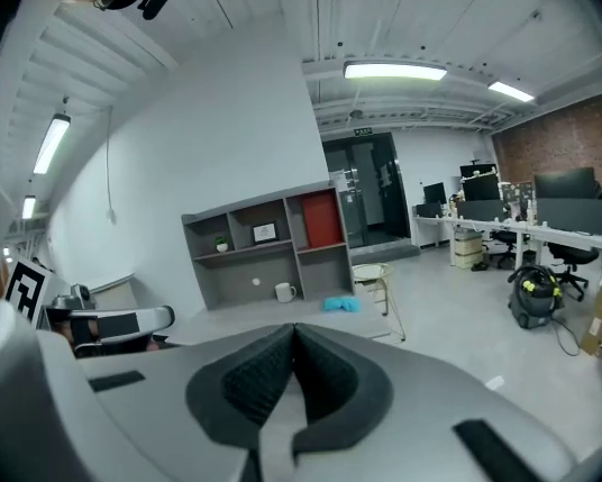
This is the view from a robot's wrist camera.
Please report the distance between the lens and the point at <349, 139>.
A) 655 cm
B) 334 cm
B
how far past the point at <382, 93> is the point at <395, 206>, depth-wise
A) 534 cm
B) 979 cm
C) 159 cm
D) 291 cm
C
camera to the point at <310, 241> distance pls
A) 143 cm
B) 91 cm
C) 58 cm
B
